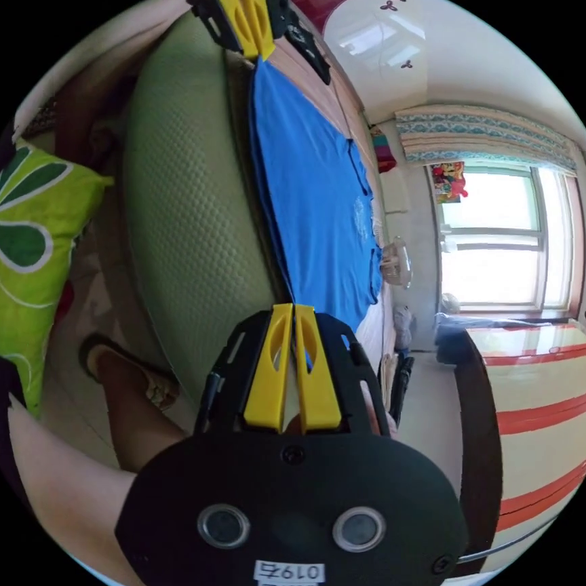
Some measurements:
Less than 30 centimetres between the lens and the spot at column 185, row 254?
Yep.
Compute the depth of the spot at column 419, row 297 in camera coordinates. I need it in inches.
About 85 inches.
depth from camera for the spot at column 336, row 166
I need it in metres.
About 0.43 metres.
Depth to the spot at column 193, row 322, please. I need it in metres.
About 0.20 metres.
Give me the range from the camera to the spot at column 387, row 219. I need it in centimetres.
About 200 centimetres.
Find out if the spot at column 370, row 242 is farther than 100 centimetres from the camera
Nope.
